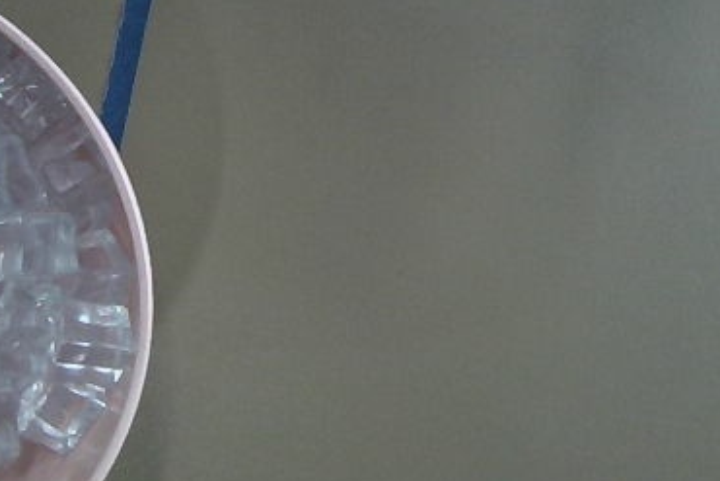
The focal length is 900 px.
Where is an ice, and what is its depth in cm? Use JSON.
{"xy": [24, 244], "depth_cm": 29.5}
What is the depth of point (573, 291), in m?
0.36
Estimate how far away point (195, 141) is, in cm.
35.2
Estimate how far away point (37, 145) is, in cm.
29.1
